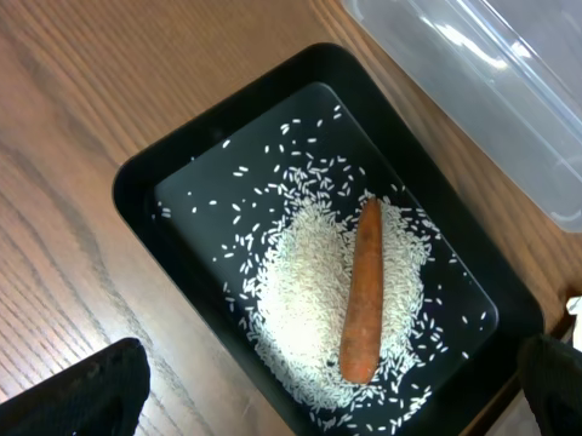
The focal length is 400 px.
Describe the move, relative to the hand, that would put the fingertips at the black tray at column 321, row 80.

Left 0.3 inches, up 1.4 inches, forward 9.8 inches.

Report fingertip-to-carrot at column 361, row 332 range.

6.9 inches.

